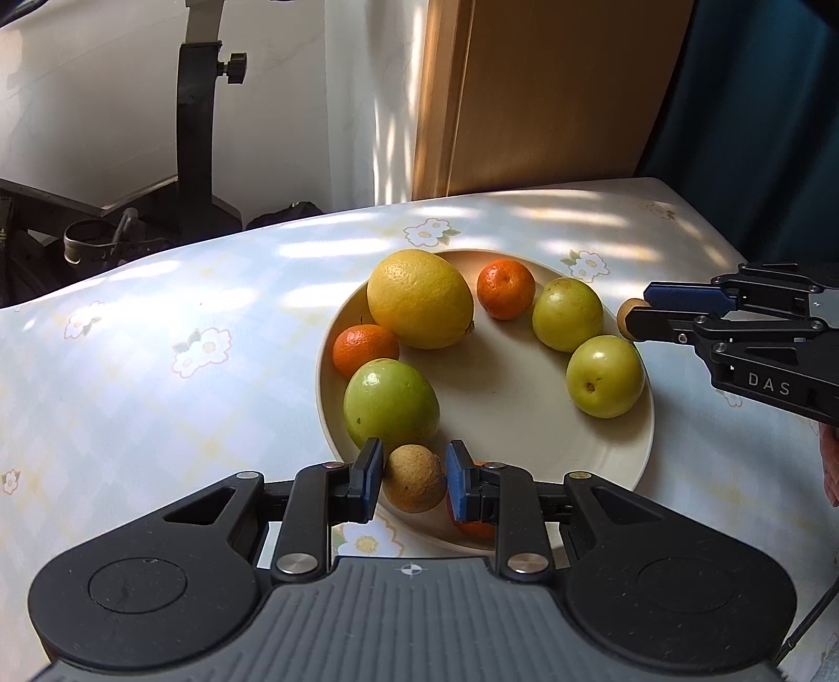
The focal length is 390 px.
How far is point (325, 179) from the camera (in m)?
0.93
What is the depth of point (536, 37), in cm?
25.7
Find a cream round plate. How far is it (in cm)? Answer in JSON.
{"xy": [503, 389], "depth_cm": 22.9}
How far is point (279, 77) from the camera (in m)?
0.67
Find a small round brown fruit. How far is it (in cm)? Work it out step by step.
Pixel: (412, 479)
Edge pixels: (414, 444), (414, 513)
Span in the image = 513 − 444 = 69 px
Physical span ≈ 2.7 cm
Distance from the camera = focal length × physical span ÷ span in the image = 390 × 2.7 ÷ 69 = 15.3 cm
